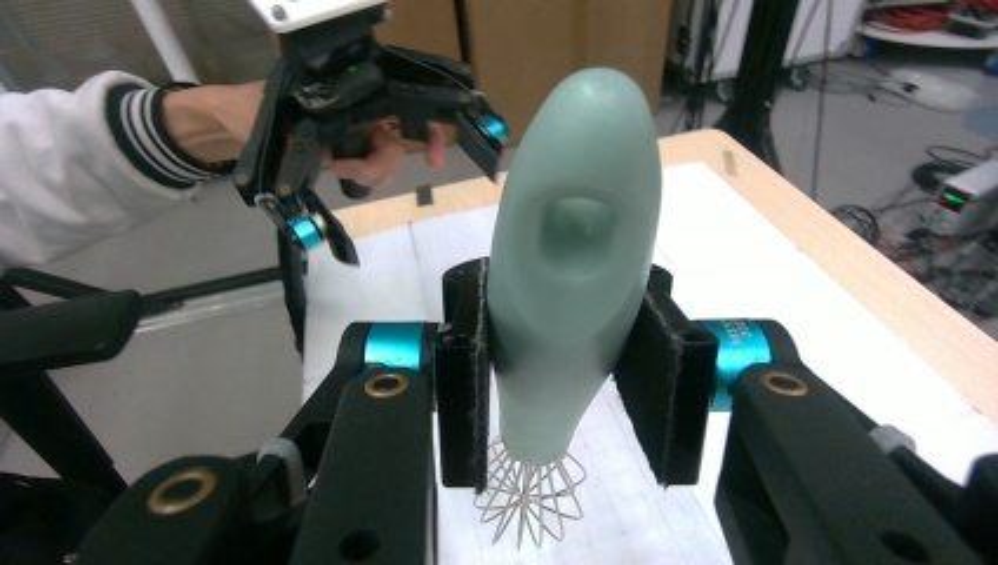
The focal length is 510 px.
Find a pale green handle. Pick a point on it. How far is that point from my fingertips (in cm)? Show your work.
Where the fingertips would meet: pixel (539, 311), depth ≈ 11.2 cm
Pale green handle: pixel (573, 241), depth ≈ 7.5 cm
Ahead = object depth - fingertip depth = 7.5 - 11.2 = -3.7 cm
Right of the fingertips ≈ 0.2 cm
Down from the fingertips ≈ -1.2 cm
Total distance = sqrt(ahead^2 + right^2 + down^2) = sqrt((-3.7)^2 + 0.2^2 + (-1.2)^2) = 3.9 cm
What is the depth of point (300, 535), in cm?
4.7
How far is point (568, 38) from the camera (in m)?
1.853
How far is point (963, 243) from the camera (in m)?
1.433
